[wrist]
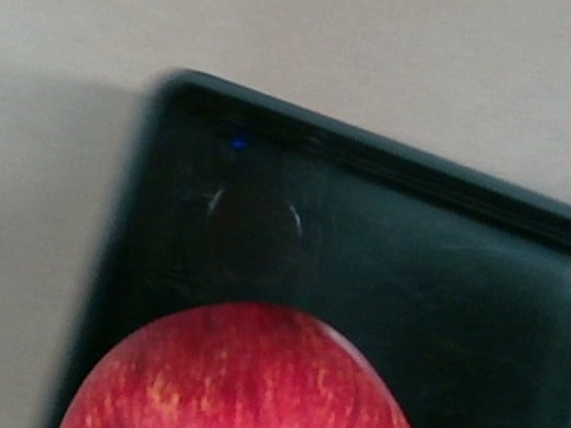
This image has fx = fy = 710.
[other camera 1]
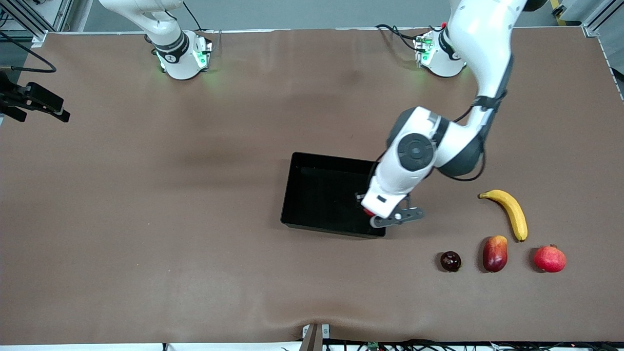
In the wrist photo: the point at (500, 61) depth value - 30.8 centimetres
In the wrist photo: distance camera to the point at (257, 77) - 30.6 centimetres
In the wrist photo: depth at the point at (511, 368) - 32.6 centimetres
